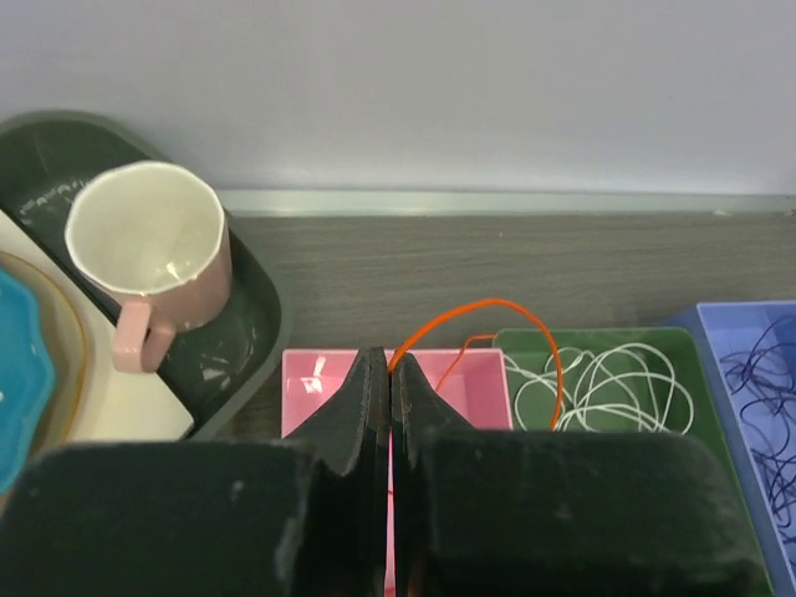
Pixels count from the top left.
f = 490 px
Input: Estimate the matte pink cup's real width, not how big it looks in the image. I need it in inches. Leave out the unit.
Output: 3.0
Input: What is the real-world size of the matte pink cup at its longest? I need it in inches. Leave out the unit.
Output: 4.3
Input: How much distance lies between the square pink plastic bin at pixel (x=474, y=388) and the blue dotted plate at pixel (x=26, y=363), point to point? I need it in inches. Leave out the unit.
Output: 11.4
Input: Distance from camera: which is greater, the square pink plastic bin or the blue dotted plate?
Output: square pink plastic bin
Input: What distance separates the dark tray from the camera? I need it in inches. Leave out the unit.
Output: 14.2
